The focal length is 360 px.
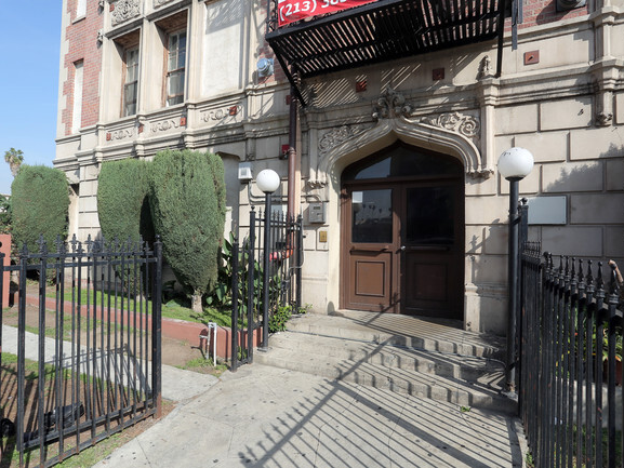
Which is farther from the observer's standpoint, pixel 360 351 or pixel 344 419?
pixel 360 351

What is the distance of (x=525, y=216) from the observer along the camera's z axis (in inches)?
147

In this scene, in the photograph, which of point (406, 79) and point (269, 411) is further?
point (406, 79)

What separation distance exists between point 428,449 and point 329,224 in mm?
4176

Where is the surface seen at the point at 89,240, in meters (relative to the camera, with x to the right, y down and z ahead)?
(-2.06, 0.06, 3.36)

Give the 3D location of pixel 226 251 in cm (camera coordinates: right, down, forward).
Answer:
(-169, 34, 717)

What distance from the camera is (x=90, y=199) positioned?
1049 centimetres

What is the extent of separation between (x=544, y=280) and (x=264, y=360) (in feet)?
12.1

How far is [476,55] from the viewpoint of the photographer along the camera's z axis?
573cm

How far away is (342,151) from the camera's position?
6.62 meters

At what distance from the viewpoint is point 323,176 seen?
266 inches

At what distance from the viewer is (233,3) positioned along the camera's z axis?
8.24 metres

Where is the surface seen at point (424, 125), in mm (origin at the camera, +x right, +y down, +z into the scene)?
(1866, -1791, 5969)

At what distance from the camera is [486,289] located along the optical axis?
539cm

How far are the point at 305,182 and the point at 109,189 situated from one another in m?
4.58

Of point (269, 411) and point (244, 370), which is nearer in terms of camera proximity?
point (269, 411)

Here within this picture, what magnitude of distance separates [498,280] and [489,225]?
0.84m

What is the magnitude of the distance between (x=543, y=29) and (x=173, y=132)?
25.2 ft

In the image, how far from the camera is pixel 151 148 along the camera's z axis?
920 cm

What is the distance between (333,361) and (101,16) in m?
11.9

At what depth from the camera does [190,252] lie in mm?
6696

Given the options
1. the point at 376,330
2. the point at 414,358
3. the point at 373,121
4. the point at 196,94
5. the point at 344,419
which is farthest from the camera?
the point at 196,94

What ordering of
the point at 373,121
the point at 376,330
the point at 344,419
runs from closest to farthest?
the point at 344,419
the point at 376,330
the point at 373,121
